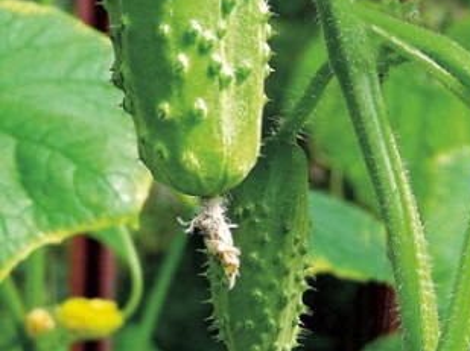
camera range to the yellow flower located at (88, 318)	56.4 centimeters.
